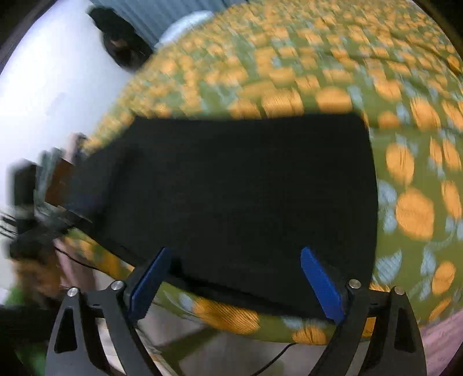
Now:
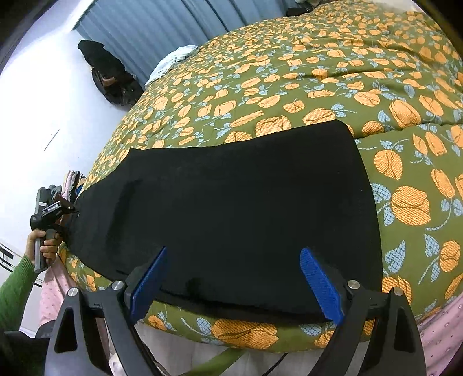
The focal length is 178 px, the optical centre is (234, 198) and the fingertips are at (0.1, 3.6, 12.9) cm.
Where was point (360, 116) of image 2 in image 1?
[377, 105]
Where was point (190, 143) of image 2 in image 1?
[192, 107]
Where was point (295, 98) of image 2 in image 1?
[309, 73]
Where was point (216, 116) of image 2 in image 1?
[223, 83]
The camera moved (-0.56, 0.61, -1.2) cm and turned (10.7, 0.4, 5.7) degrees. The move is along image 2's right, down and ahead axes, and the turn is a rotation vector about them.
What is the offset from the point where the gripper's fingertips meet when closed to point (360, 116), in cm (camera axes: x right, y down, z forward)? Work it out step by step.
Match in image 1: (377, 105)
Lens distortion: too large to triangulate
Estimated depth ≈ 15.3 cm
Right of the camera ≈ 14.8 cm
Down from the camera ≈ -9.5 cm
From the fingertips = (right, down, depth) − fingertips = (14.8, -9.5, 15.3) − (0.1, 3.6, 12.9) = (14.7, -13.1, 2.4) cm
Between the fingers? no
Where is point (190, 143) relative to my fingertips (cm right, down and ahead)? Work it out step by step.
Match in image 1: (192, 107)
Lens distortion: too large to triangulate
Estimated depth ≈ 26.6 cm
Right of the camera ≈ -6.9 cm
Down from the camera ≈ -8.7 cm
From the fingertips = (right, down, depth) − fingertips = (-6.9, -8.7, 26.6) − (0.1, 3.6, 12.9) = (-7.0, -12.3, 13.7) cm
Between the fingers? no
